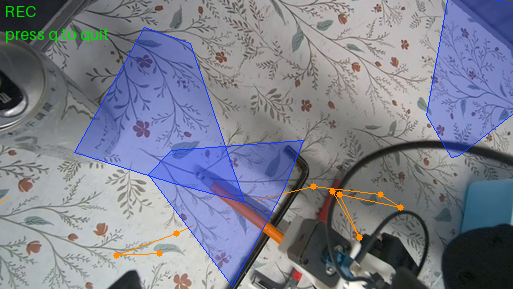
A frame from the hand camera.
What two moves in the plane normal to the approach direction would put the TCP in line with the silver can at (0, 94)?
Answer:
left by 140 mm; up by 47 mm
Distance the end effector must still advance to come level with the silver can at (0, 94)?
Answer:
approximately 72 mm
